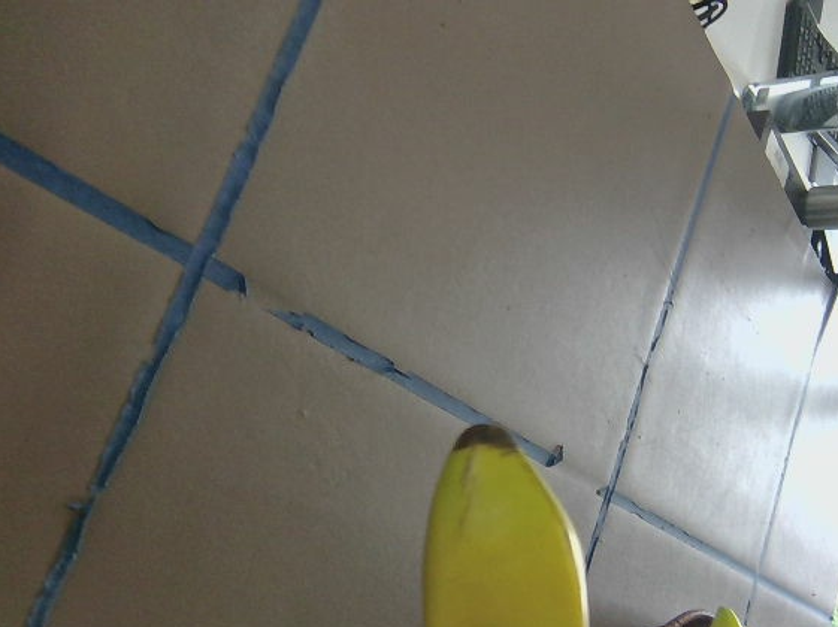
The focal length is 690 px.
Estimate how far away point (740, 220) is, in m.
0.704
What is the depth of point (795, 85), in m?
0.856
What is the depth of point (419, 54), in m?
0.378
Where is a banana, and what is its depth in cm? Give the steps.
Location: (504, 575)
Edge pixels: (424, 571), (583, 571)
Size in the image = 583 - 424 = 159 px
Physical size: about 3.1 cm
Distance = focal length * physical size / size in the image = 690 * 3.1 / 159 = 13.5 cm
